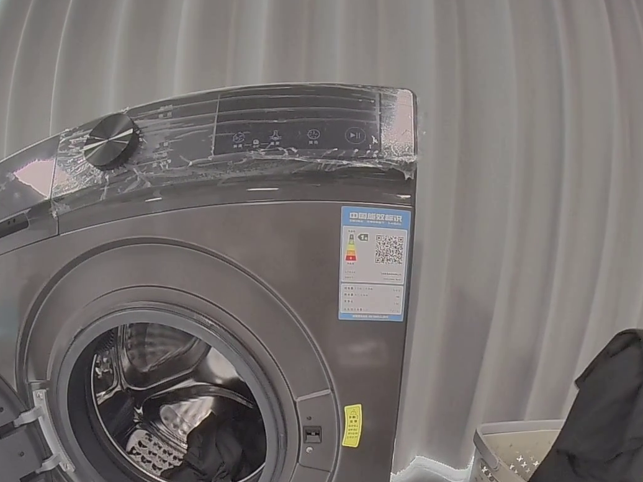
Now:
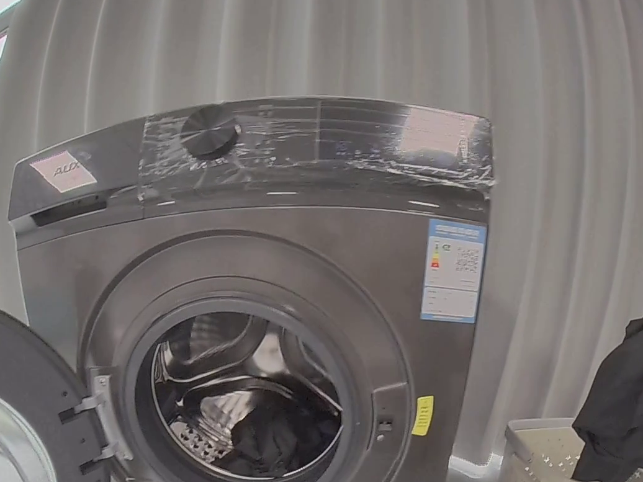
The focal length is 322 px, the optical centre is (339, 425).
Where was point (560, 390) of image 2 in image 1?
[545, 388]
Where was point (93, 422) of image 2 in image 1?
[32, 435]
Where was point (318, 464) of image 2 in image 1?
[257, 475]
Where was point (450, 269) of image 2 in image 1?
[369, 261]
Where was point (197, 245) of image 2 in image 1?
[108, 257]
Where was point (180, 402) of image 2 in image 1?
[140, 410]
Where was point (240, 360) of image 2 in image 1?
[193, 366]
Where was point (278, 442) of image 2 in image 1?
[222, 452]
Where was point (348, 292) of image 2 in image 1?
[258, 295]
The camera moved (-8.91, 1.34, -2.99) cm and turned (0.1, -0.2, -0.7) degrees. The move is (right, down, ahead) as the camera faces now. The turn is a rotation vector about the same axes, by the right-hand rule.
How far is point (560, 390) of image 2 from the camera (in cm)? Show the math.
Match in image 1: (545, 388)
Lens distortion: too large to triangulate
Depth by eye ≈ 101.0 cm
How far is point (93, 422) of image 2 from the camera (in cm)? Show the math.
Match in image 1: (32, 435)
Lens distortion: too large to triangulate
Depth by eye ≈ 36.5 cm
